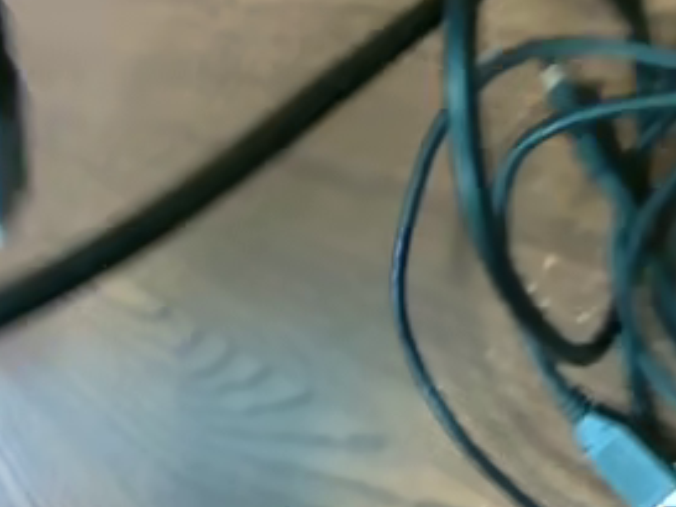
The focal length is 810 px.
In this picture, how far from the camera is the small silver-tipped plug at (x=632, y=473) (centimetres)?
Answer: 20.0 centimetres
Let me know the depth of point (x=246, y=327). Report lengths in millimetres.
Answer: 369 millimetres
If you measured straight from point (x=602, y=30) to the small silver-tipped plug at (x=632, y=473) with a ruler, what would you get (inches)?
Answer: 4.8 inches
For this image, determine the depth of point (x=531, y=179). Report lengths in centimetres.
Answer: 23.5 centimetres
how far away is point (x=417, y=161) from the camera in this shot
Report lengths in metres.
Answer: 0.273 metres
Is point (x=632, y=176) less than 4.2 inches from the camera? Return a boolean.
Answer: false
